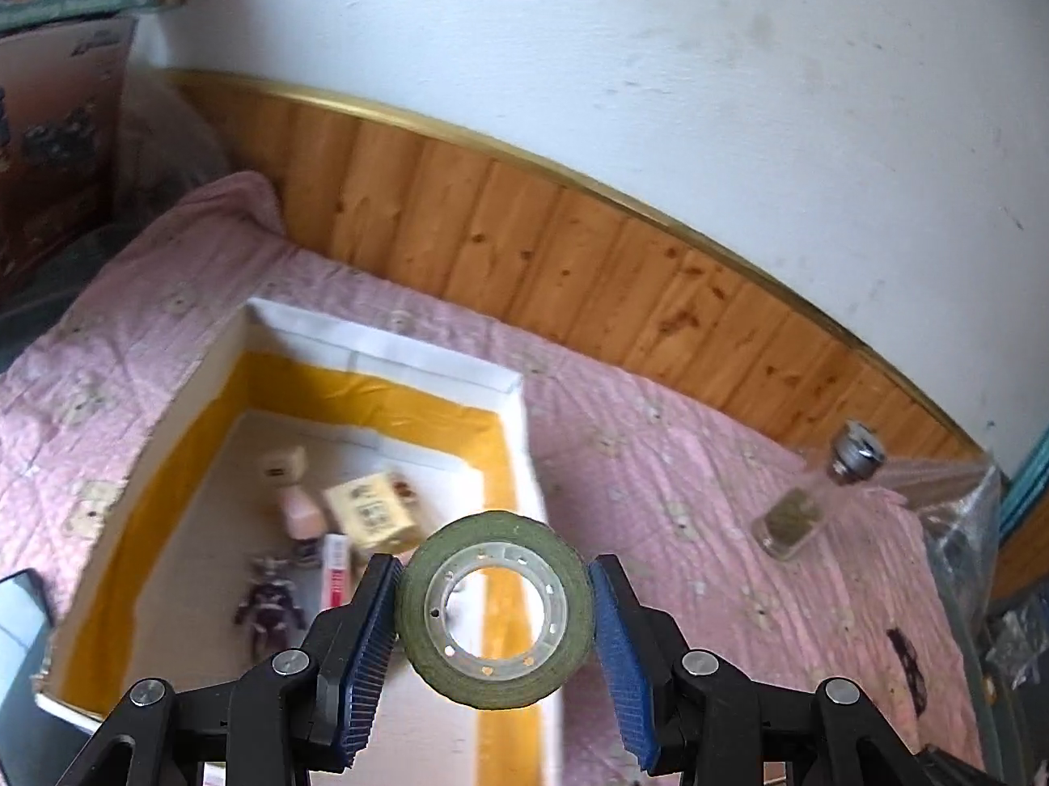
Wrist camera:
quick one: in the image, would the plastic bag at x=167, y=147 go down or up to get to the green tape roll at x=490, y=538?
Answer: down
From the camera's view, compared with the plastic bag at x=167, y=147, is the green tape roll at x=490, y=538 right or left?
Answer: right
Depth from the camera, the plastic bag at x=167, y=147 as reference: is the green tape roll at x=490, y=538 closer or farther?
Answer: closer
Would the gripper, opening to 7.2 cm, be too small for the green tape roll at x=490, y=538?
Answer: no
